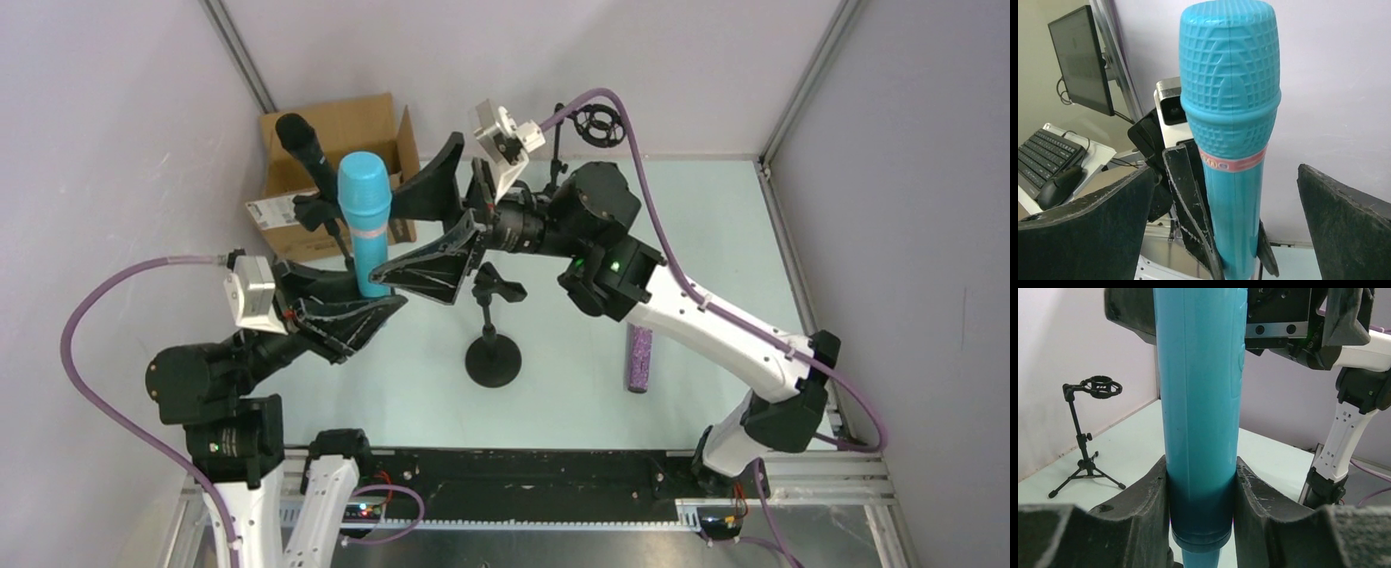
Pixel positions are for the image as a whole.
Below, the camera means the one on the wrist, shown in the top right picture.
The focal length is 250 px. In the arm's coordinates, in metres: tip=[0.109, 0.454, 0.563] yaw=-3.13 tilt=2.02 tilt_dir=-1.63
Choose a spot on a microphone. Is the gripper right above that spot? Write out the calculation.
Microphone: pixel (1230, 117)
Spot straight below the gripper: (1239, 255)
Error right in the image ≈ 0.008 m (measured in the arm's xy plane; from this camera angle, the point appears left of the landing spot)
Error up in the image ≈ -0.038 m (measured in the arm's xy plane; from this camera angle, the point appears above the landing spot)
Image right, in the arm's axes = (cos(yaw), sin(yaw)) = (cos(-3.13), sin(-3.13)) = (-1.000, -0.012)
Image up, in the arm's axes = (-sin(yaw), cos(yaw)) = (0.012, -1.000)
Move = error right · image right + error up · image up = 0.008 · (-1.000, -0.012) + (-0.038) · (0.012, -1.000) = (-0.008, 0.038) m
New position = tip + move = (0.109, 0.454) + (-0.008, 0.038) = (0.101, 0.492) m
Distance to move = √((-0.008)² + 0.038²) = 0.039 m
Lined up (within 0.02 m)? 0.039 ≥ 0.02, so no
